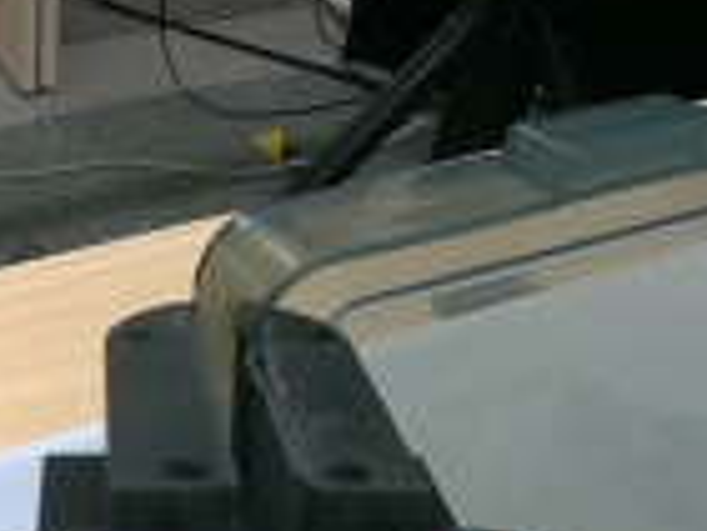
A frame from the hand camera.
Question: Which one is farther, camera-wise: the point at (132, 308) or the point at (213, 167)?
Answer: The point at (213, 167).

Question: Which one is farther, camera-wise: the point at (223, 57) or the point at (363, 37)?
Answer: The point at (223, 57).

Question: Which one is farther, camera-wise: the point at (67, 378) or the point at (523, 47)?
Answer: The point at (523, 47).

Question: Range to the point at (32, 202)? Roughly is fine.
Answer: 1.5 m.

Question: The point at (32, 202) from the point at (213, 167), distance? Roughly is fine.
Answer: 0.3 m.

